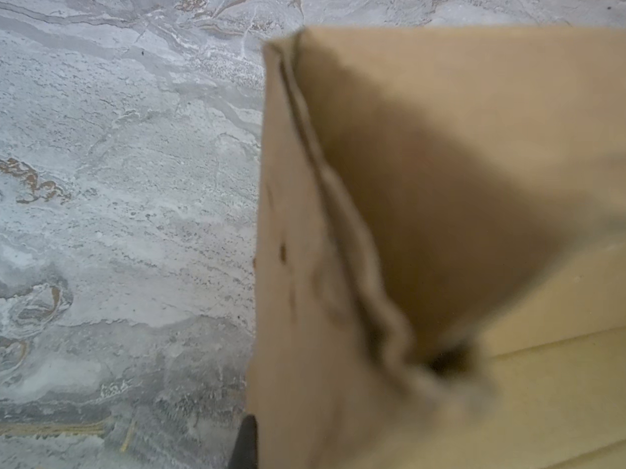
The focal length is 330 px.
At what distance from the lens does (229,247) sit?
0.19m

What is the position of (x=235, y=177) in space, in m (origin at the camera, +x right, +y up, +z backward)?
(-0.051, 0.034, -0.207)

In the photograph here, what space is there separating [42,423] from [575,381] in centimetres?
27.6

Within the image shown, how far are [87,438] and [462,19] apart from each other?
0.41 m

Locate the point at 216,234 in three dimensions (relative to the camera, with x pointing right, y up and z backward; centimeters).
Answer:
(-5.7, 0.0, -19.0)

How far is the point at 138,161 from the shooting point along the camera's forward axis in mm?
194

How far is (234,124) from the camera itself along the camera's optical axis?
223 millimetres

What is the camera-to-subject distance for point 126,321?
0.16m

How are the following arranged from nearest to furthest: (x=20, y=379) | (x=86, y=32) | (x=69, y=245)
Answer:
(x=20, y=379), (x=69, y=245), (x=86, y=32)

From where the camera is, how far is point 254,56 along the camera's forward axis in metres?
0.25

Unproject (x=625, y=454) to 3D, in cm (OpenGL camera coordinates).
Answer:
(16.1, -10.8, -19.9)

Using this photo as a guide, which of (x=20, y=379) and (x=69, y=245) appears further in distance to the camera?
(x=69, y=245)

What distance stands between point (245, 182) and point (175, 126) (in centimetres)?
6.0

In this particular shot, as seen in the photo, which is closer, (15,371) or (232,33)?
(15,371)

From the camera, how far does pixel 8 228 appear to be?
0.16 meters

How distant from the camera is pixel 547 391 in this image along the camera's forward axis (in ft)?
0.66

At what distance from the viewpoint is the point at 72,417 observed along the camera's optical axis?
13.6 centimetres

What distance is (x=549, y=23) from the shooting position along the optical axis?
14.63 inches

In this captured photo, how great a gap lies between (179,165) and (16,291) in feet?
0.35

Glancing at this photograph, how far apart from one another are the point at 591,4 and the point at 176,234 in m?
0.49

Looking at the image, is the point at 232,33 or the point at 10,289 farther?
the point at 232,33

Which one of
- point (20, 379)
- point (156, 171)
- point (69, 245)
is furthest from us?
point (156, 171)

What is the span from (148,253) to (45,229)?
0.186 ft
